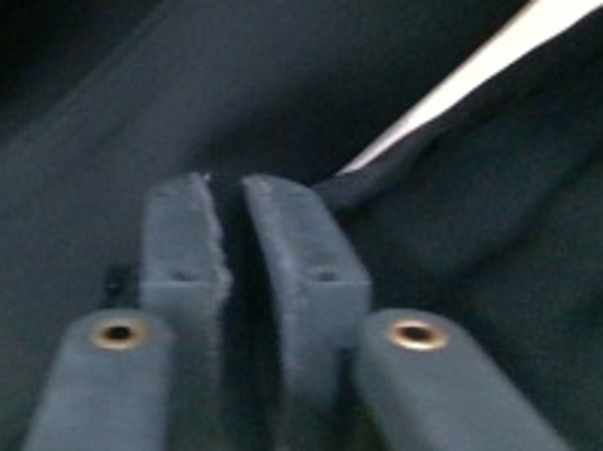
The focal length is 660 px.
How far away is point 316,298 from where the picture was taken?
0.258ft

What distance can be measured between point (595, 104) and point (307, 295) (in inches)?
5.52

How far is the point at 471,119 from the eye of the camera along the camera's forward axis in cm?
18.9

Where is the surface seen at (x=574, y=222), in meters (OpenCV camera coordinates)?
(0.067, -0.001, 0.183)

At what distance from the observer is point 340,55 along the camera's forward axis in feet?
0.540

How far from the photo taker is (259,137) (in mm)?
164

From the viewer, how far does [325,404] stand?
0.272 ft

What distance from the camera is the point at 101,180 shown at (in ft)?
0.503

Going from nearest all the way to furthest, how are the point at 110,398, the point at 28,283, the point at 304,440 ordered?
the point at 110,398 → the point at 304,440 → the point at 28,283

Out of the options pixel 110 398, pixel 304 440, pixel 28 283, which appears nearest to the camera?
pixel 110 398

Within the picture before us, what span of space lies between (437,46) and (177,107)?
0.227 feet

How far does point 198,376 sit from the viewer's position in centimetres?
8.1

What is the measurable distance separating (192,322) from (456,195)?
118 mm

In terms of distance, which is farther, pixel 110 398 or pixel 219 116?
pixel 219 116

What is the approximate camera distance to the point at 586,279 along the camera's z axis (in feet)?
0.587

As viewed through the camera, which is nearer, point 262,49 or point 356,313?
point 356,313

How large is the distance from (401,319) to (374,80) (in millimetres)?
107

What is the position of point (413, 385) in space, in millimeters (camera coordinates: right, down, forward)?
(10, 15, 67)

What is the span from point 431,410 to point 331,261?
25 millimetres

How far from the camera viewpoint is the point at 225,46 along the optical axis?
15.7 cm

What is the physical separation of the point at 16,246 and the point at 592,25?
16.0 cm

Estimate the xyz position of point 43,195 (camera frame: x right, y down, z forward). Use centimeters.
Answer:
(-6.2, -0.7, 15.2)

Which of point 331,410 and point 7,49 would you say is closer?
point 331,410
